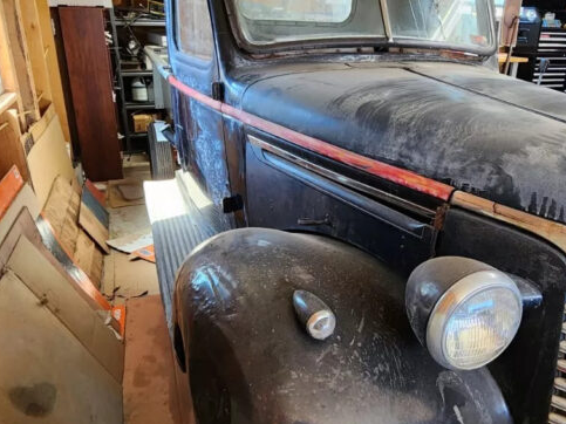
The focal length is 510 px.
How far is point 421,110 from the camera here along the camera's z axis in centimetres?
140

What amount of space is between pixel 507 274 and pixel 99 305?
7.40 feet

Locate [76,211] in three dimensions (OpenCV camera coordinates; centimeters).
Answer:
(-153, -1, 395)

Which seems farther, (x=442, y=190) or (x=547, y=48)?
(x=547, y=48)

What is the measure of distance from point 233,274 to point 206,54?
1.45 meters

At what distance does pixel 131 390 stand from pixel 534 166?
5.70ft

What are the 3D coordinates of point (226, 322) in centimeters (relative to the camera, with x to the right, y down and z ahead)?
(-12, 25, 118)

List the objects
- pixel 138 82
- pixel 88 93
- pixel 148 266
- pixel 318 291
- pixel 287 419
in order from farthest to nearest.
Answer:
pixel 138 82 → pixel 88 93 → pixel 148 266 → pixel 318 291 → pixel 287 419

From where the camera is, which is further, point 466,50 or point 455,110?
point 466,50

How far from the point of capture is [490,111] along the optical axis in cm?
134

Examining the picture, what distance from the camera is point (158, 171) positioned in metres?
5.08

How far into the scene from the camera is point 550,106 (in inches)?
55.7

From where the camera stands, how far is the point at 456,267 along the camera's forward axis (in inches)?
38.6

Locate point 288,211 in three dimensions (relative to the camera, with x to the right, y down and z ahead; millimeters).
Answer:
(29, -3, 1924)

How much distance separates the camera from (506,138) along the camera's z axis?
3.87 feet

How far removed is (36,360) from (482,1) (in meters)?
2.52

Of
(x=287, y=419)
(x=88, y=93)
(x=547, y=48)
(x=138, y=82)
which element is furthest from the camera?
(x=547, y=48)

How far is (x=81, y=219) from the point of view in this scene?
3901 mm

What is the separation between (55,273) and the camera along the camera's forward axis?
2.53 meters

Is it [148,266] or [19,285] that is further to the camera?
[148,266]

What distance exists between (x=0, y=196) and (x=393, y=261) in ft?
6.01

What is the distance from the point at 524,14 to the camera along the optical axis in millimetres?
8336

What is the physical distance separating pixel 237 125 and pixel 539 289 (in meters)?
1.45
